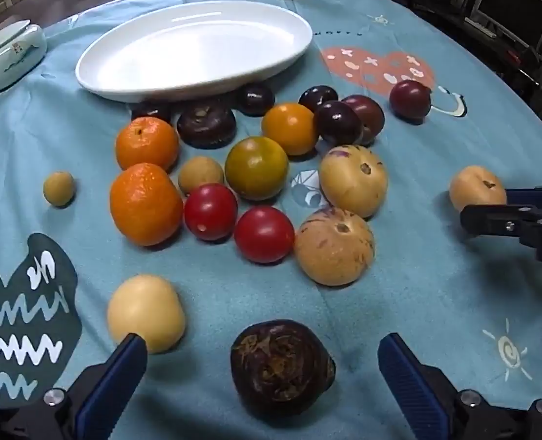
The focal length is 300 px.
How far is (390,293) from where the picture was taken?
0.521 ft

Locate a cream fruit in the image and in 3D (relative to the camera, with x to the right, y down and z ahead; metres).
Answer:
[146,312], at (-0.056, 0.040, 0.121)

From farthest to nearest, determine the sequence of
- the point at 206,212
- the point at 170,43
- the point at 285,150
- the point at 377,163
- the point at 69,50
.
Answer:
the point at 69,50, the point at 170,43, the point at 285,150, the point at 377,163, the point at 206,212

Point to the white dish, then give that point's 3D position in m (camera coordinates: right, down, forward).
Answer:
(194,51), at (-0.084, -0.193, 0.294)

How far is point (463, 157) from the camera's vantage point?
231 mm

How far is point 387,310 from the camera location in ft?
0.500

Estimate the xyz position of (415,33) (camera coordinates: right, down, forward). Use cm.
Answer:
(22.9, -30.4, 37.1)

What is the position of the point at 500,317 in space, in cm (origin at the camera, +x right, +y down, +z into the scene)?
(15.5, 6.0, 15.0)

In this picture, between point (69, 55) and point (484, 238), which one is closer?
point (484, 238)

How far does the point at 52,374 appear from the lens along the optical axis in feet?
0.390

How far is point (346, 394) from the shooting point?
4.98 inches

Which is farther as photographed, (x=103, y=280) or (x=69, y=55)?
(x=69, y=55)

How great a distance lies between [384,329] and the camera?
0.480ft

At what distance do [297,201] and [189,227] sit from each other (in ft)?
0.233

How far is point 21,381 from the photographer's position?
4.42 inches

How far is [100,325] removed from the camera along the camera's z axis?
0.452ft

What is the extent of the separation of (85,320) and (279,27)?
1.185 ft

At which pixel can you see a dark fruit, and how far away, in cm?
[281, 369], 11.4 cm

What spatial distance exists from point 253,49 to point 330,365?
311 mm

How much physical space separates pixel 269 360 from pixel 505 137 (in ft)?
1.133
